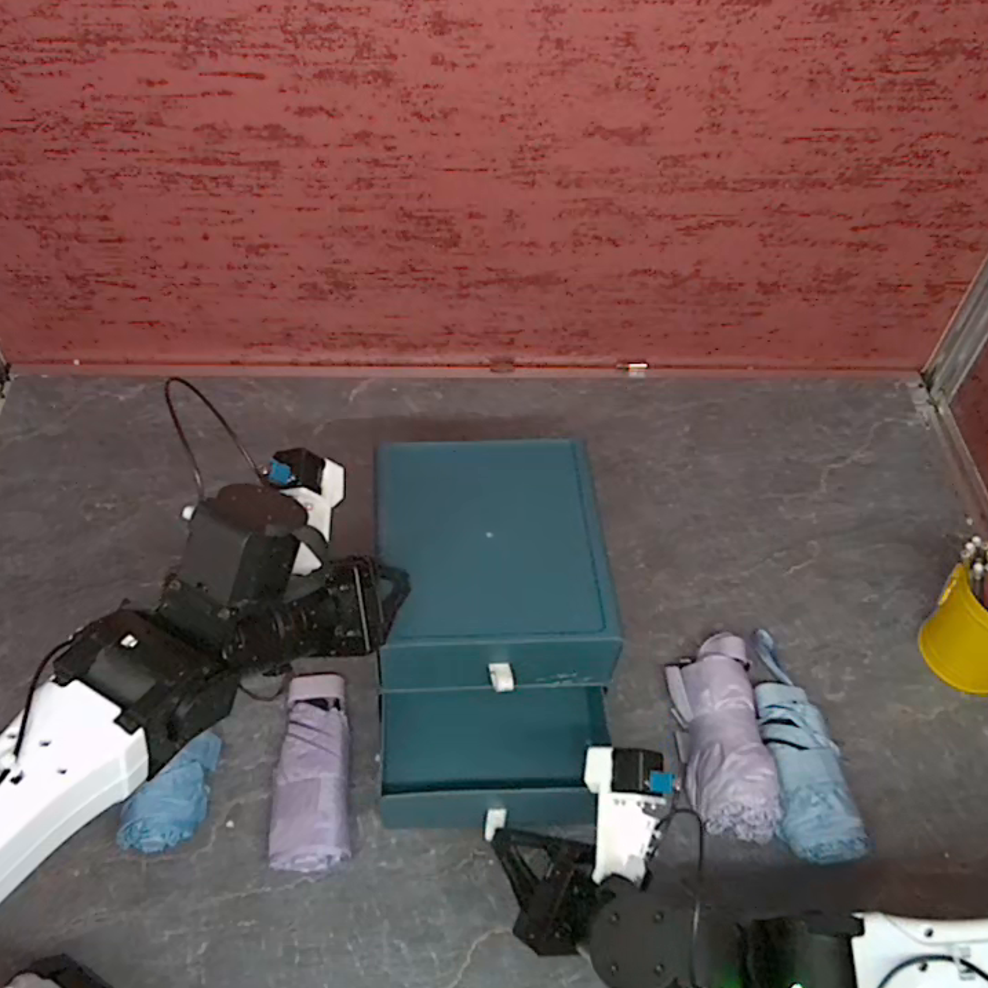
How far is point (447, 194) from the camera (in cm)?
106.3
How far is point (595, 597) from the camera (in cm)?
77.2
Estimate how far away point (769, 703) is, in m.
0.92
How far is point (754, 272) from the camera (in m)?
1.16
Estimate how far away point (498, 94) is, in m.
0.98
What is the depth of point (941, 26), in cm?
93.1
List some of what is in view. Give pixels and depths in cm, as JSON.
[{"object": "yellow pen cup", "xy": [974, 648], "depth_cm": 92.1}]
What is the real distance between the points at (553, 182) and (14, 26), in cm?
54.6
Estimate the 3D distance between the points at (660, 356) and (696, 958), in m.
0.84
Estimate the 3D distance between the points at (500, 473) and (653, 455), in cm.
37.0
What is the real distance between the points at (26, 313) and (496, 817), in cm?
82.4
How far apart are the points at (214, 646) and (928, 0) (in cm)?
85.6
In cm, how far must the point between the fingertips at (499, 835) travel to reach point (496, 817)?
1.6
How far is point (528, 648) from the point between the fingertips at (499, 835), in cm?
14.3
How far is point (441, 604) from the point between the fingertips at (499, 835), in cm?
18.1
